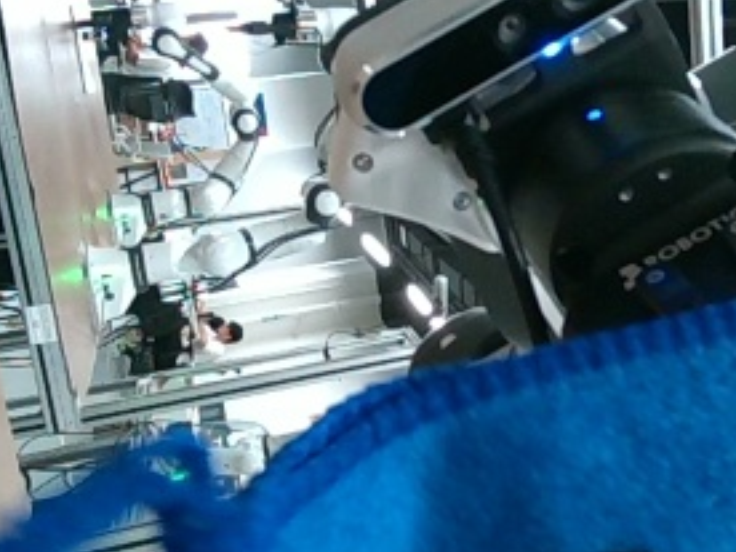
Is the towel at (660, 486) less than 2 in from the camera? No
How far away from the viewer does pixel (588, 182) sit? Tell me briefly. 9 in from the camera.
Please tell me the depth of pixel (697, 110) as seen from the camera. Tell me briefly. Its depth is about 9 in.
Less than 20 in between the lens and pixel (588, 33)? Yes
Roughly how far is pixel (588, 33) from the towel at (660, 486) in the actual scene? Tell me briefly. I'd say 5 in.
